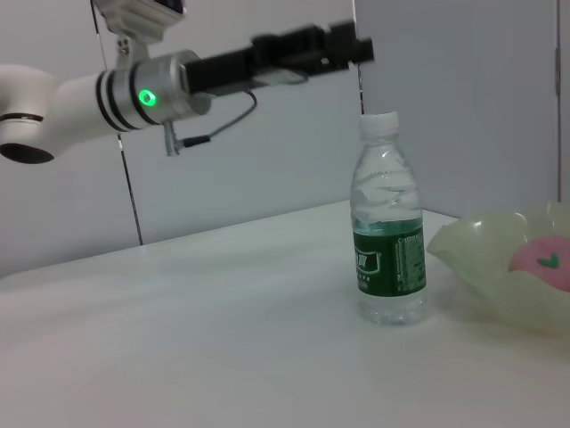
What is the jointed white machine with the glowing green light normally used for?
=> Picking up and moving things
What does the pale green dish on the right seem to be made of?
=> It seems to be made of plastic.
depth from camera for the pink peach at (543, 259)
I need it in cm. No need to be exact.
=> 45 centimeters
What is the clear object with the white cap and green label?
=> A water bottle
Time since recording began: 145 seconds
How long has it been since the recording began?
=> It has been 145 seconds since the recording began.
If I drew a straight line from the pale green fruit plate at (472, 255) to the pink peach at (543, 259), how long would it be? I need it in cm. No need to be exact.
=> 7 centimeters
